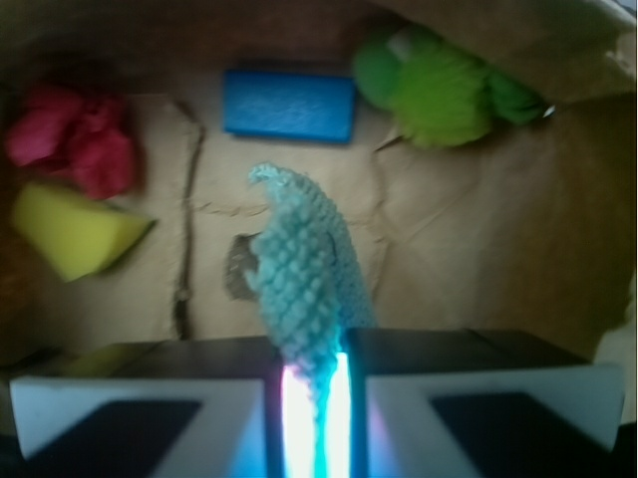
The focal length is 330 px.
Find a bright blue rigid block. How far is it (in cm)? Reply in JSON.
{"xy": [277, 105], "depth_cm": 15.4}
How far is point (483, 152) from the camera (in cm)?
15.7
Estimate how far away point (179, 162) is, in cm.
17.6
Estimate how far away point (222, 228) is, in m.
0.18
